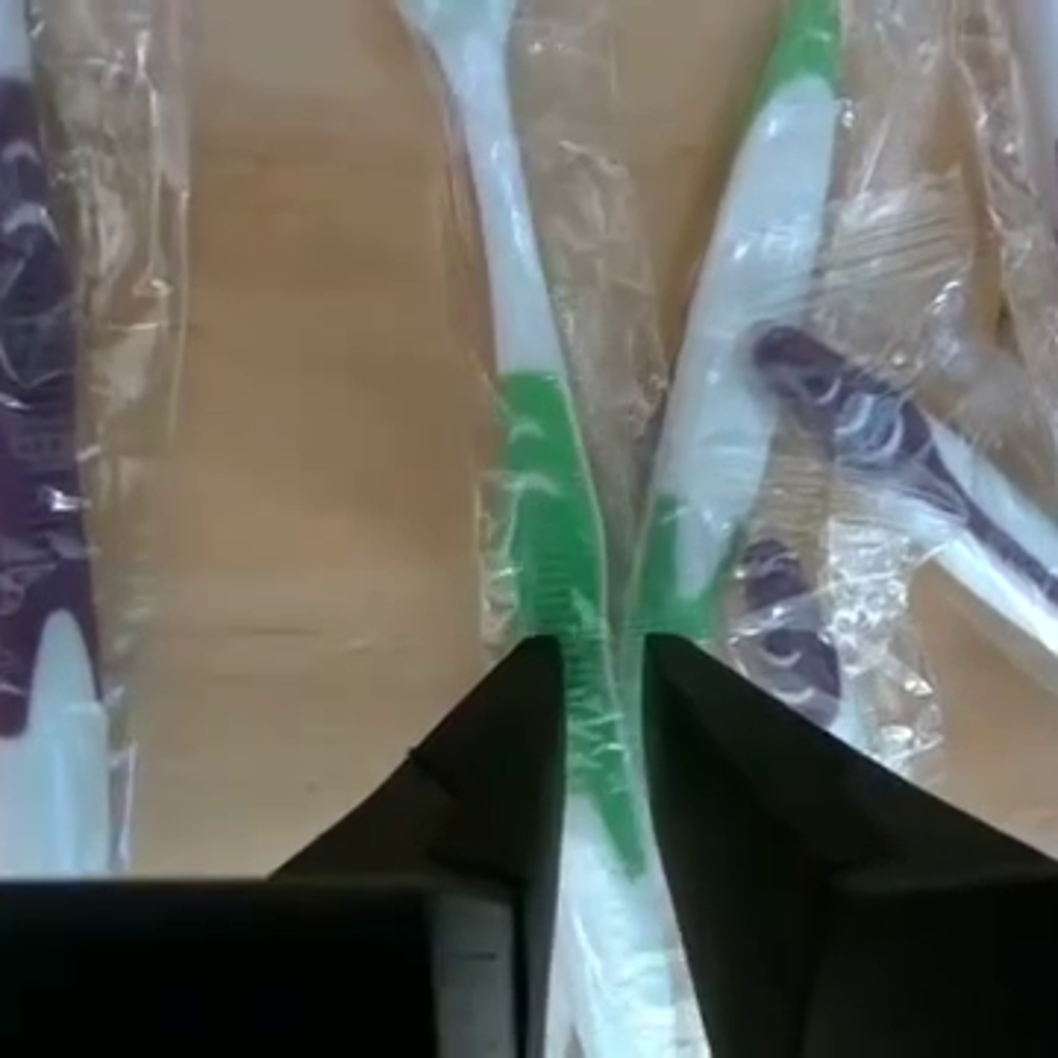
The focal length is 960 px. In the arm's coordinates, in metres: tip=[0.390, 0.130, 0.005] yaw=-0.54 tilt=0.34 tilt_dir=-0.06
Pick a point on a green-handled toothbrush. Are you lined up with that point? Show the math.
Green-handled toothbrush: pixel (553, 559)
Going straight down, the gripper lands at: (579, 650)
Error right in the picture ≈ -0.002 m
Error up in the picture ≈ 0.011 m
Picture right, in the arm's axes = (cos(yaw), sin(yaw)) = (cos(-0.54), sin(-0.54)) = (0.858, -0.514)
Picture up, in the arm's axes = (-sin(yaw), cos(yaw)) = (0.514, 0.858)
Move = error right × picture right + error up × picture up = -0.002 × (0.858, -0.514) + 0.011 × (0.514, 0.858) = (0.004, 0.010) m
Goal = tip + move = (0.390, 0.130) + (0.004, 0.010) = (0.394, 0.140) m
Distance to move = √(0.004² + 0.010²) = 0.011 m
Lined up (within 0.02 m)? 0.011 < 0.02, so yes
